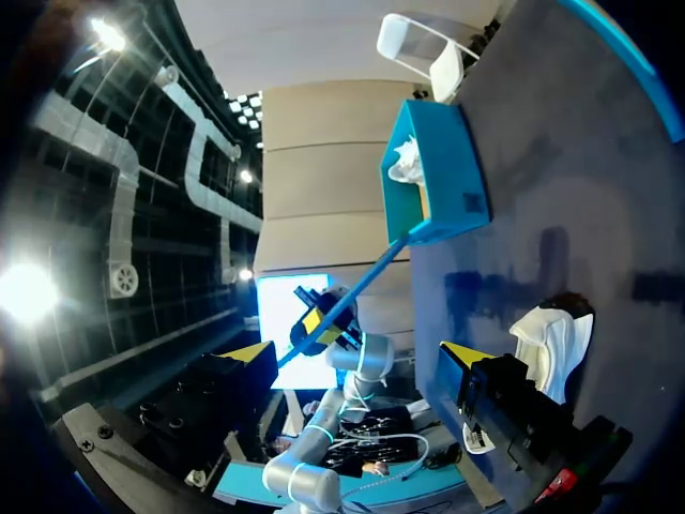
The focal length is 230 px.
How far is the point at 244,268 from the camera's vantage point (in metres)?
5.822

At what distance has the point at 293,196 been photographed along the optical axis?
7.473ft

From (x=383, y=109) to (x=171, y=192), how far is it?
4.123m

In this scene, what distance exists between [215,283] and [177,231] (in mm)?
1689

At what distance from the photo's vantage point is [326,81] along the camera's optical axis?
1.943 meters

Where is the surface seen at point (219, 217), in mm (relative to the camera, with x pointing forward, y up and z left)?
(4839, 1149, 3478)

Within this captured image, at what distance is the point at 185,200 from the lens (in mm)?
3605

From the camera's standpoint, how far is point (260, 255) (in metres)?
2.011

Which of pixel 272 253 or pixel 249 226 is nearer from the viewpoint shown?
pixel 272 253

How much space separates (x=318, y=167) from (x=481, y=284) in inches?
87.77

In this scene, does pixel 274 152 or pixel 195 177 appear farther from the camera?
pixel 195 177

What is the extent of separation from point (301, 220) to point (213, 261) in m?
3.751

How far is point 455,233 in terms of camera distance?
0.527 m

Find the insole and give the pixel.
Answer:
(553, 351)

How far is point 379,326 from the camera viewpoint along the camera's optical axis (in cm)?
214.0

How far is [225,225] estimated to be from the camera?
5050 mm

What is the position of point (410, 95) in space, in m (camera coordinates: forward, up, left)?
(2.093, 1.999, -0.625)

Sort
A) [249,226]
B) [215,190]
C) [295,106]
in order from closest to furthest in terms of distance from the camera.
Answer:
[295,106] → [215,190] → [249,226]
